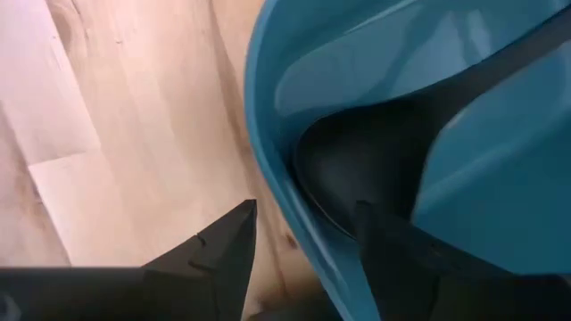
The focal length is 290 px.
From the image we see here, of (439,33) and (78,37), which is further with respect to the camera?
(439,33)

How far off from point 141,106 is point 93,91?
2.8cm

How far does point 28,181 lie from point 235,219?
0.557ft

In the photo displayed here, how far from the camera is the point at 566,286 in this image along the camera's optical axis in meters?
0.036

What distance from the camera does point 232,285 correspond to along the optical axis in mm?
72

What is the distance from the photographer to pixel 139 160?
0.610 ft

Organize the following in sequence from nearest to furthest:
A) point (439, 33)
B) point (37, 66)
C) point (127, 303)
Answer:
point (127, 303) → point (37, 66) → point (439, 33)

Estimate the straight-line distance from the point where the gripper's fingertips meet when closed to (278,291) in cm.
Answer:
14.0

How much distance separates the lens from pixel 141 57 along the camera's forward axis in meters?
0.176

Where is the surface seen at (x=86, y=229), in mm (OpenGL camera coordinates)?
(-128, -44, -187)

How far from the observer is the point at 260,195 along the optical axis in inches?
8.09

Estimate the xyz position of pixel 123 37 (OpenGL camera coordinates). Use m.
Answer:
(-0.096, 0.075, -0.172)

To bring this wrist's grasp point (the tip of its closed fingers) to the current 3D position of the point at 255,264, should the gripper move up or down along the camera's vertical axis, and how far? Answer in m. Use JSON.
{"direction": "down", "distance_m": 0.057}

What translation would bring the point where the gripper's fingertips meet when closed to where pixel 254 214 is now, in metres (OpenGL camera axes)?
(-0.020, 0.001, 0.013)

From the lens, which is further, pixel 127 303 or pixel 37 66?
pixel 37 66

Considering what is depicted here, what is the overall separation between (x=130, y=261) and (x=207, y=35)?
0.159 m

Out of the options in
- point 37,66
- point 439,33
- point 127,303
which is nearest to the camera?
point 127,303

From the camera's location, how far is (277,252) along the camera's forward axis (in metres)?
0.216

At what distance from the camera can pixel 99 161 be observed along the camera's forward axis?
0.182 m

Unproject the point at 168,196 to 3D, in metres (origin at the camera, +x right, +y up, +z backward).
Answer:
(-0.077, -0.023, -0.193)

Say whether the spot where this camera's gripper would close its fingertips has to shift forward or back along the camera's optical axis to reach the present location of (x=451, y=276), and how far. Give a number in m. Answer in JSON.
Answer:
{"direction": "back", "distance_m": 0.053}

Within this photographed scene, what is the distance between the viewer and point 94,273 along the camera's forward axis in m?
0.035

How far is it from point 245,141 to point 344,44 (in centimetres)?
9.1

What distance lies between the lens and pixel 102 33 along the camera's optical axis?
16.9 centimetres

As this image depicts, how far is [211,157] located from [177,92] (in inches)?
1.84

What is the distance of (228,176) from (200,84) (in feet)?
0.209
